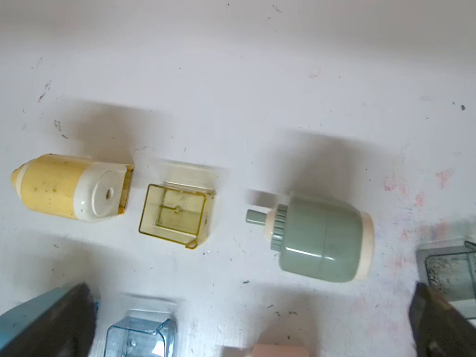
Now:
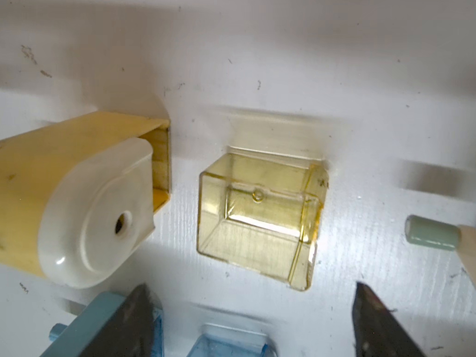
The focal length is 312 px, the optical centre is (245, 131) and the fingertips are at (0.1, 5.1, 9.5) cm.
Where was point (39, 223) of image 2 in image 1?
[78, 179]
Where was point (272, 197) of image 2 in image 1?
[185, 212]
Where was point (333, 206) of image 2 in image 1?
[216, 216]
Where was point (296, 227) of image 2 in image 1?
[196, 229]
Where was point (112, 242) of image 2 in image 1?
[104, 202]
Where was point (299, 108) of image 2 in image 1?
[203, 161]
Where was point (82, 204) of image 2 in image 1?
[98, 175]
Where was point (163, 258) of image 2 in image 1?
[109, 258]
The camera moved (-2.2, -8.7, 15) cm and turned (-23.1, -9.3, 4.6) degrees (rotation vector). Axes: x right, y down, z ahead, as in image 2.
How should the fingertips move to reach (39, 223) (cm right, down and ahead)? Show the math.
In image 1: (78, 179)
Lens distortion: small
Without the rotation = (78, 179) rotated by (23.1, 9.3, -4.6) degrees = (136, 63)
Disparity in y = 63 - 223 = -160 px
Pixels from centre = 63 - 131 = -68 px
Depth = (focal length * move down - pixels from centre * move ahead) / disparity = (312 * (-8.7) - (-68) * 15) / (-160) = (-2714.4 - (-1020)) / (-160) = -1694.4 / (-160) = 10.6 cm
Right of the camera ~ -7.0 cm
Down from the camera ~ 2.9 cm
From the fingertips = (right, down, depth) - fingertips = (-7.0, 2.9, 10.6) - (0.1, 5.1, 9.5) = (-7.1, -2.2, 1.1) cm
If I closed now, would that point be between the fingertips? no
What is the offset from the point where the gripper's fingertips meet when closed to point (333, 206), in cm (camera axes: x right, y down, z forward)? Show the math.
In image 1: (216, 216)
Lens distortion: small
Without the rotation = (216, 216) rotated by (23.1, 9.3, -4.6) degrees = (269, 88)
Disparity in y = 88 - 206 = -118 px
Pixels from centre = 88 - 131 = -43 px
Depth = (focal length * move down - pixels from centre * move ahead) / disparity = (312 * (-8.7) - (-43) * 15) / (-118) = (-2714.4 - (-645)) / (-118) = -2069.4 / (-118) = 17.5 cm
Right of the camera ~ 4.9 cm
Down from the camera ~ 3.9 cm
From the fingertips = (right, down, depth) - fingertips = (4.9, 3.9, 17.5) - (0.1, 5.1, 9.5) = (4.8, -1.2, 8.0) cm
If I closed now, would that point be between the fingertips? no
